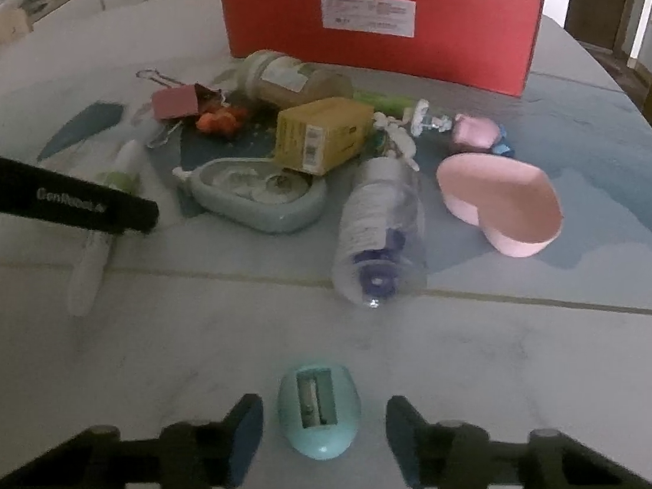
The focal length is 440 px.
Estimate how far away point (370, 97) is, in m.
0.284
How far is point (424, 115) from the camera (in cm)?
24.5
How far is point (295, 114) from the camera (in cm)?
21.1
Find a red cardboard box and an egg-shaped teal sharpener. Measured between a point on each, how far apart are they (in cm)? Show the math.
Red cardboard box: at (428, 7), depth ≈ 27.5 cm
Egg-shaped teal sharpener: at (320, 409), depth ≈ 14.8 cm
Offset in the image plane ≈ 27.4 cm
Depth offset = 27.5 − 14.8 = 12.7 cm
Straight-line distance = √(offset in the image plane² + depth offset²) = √(27.4² + 12.7²) = 30.2 cm
